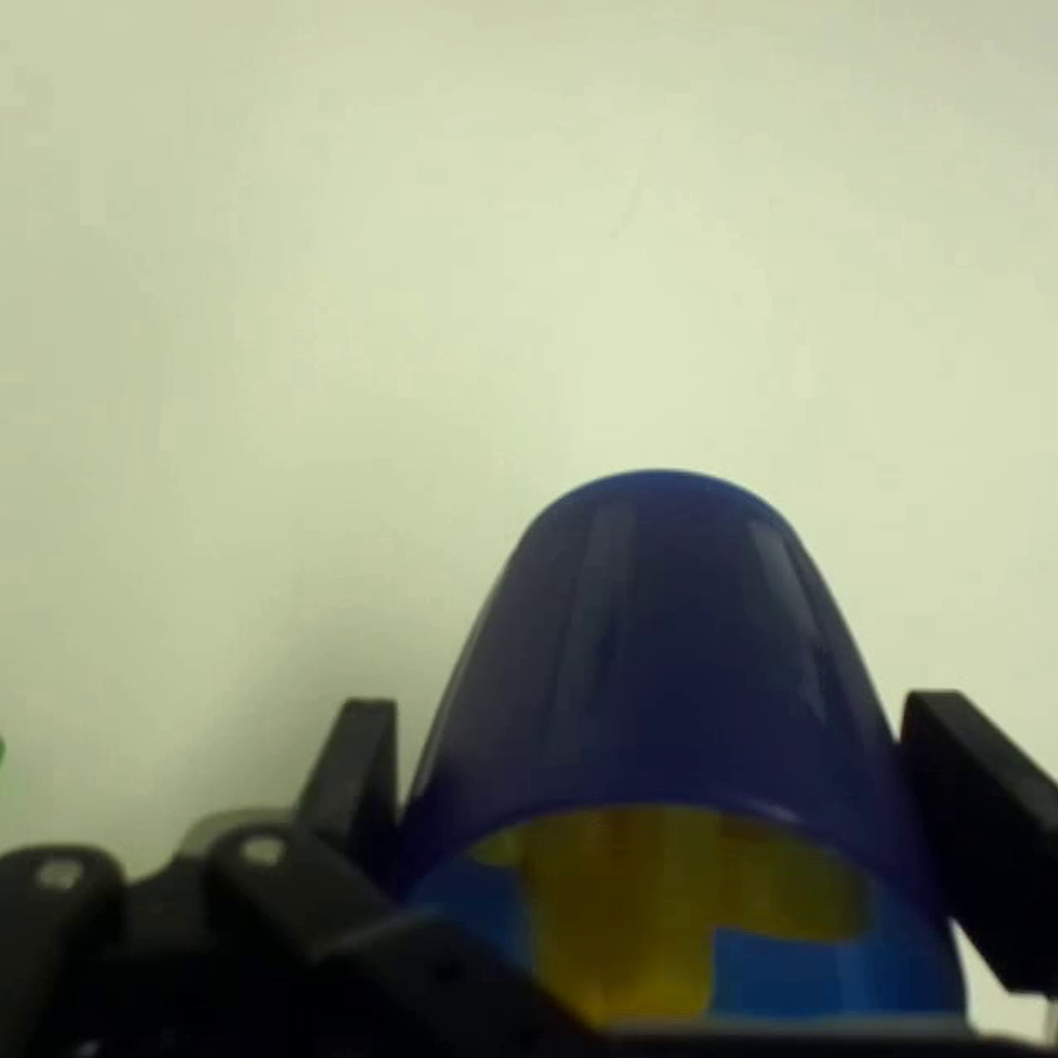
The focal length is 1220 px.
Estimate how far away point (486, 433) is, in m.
0.282
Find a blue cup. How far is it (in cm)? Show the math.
Position in the image: (664, 664)
Endpoints: (427, 747), (894, 747)
Span in pixels = 894 - 427 = 467 px
True span ≈ 5.7 cm
Depth = focal length · true span / span in pixels = 1220 · 5.7 / 467 = 14.9 cm
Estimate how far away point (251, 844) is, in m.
0.119
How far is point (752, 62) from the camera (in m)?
0.324
